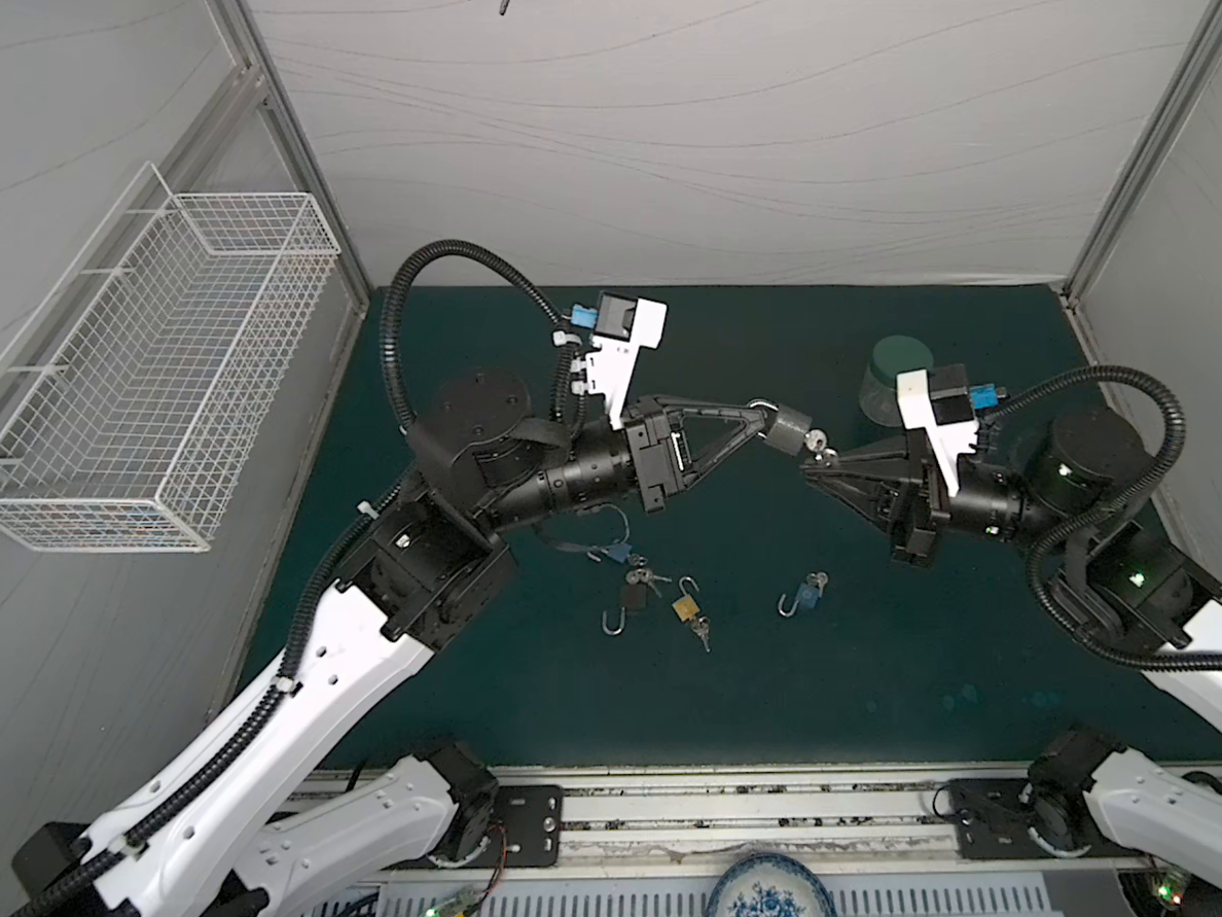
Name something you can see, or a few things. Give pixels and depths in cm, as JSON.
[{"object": "brass padlock with keys", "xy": [686, 609], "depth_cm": 89.2}, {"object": "small blue padlock", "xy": [619, 552], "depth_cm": 94.0}, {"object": "blue padlock with keys", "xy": [809, 593], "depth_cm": 90.3}]
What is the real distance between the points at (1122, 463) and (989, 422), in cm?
8.4
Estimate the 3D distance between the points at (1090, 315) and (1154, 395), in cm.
96.4
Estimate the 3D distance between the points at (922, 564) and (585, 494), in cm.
25.3
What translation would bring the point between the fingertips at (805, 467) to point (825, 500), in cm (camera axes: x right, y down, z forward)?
1.5, 2.5, -0.3
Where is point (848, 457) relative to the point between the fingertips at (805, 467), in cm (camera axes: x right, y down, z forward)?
3.0, -1.0, -1.4
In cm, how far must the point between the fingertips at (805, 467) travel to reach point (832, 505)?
3.6
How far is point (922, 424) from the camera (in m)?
0.515
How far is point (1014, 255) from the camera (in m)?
1.239
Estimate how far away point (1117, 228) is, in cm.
115.4
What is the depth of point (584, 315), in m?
0.516
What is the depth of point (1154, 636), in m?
0.482
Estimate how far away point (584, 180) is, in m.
1.107
